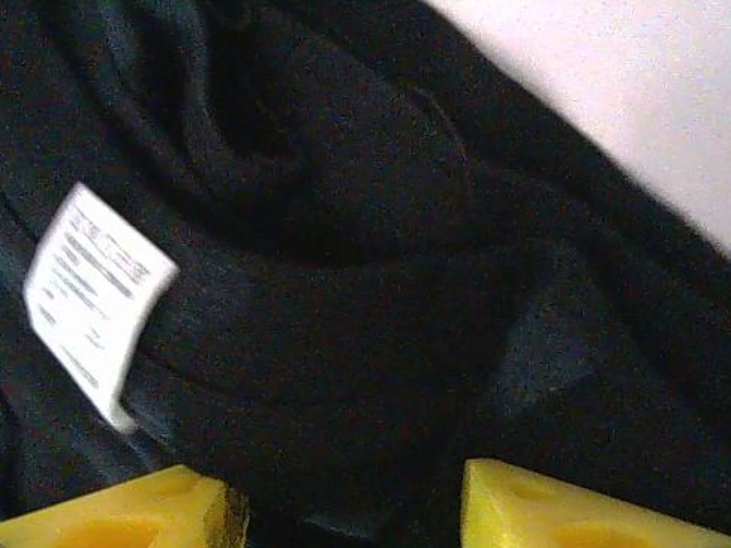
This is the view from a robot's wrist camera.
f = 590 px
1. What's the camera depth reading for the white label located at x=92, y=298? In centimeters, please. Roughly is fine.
9 centimetres
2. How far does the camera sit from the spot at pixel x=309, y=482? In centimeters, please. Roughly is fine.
8 centimetres
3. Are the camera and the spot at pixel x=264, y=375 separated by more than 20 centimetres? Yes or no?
No
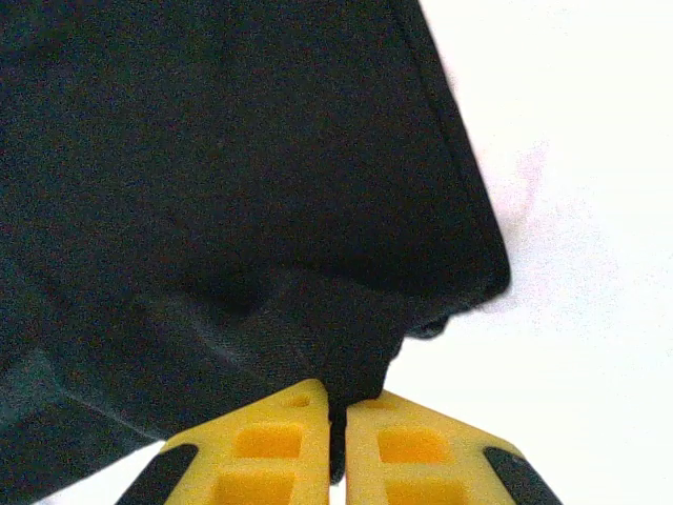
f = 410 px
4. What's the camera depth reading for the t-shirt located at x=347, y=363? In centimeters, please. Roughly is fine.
9 centimetres
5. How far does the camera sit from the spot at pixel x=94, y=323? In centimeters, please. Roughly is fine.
30 centimetres
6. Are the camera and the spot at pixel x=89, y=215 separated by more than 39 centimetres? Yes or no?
No
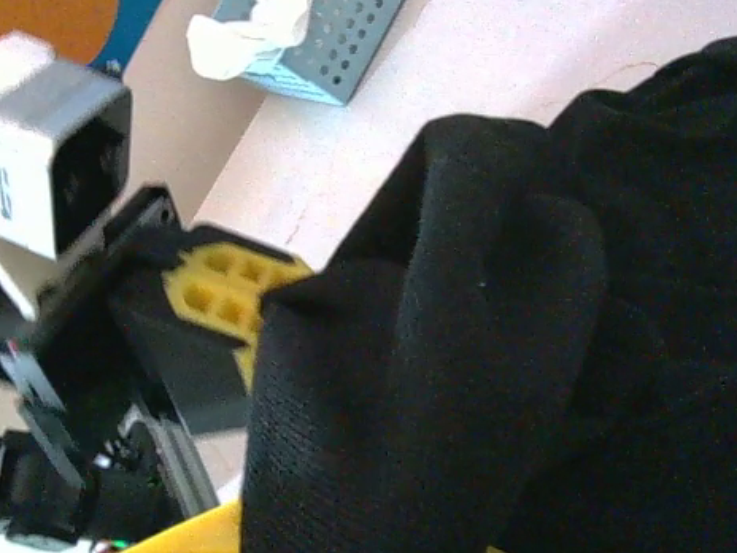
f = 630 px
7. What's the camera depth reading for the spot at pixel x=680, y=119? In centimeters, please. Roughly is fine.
30 centimetres
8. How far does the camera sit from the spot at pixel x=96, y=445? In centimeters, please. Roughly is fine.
20 centimetres
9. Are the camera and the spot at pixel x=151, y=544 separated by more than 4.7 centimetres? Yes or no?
Yes
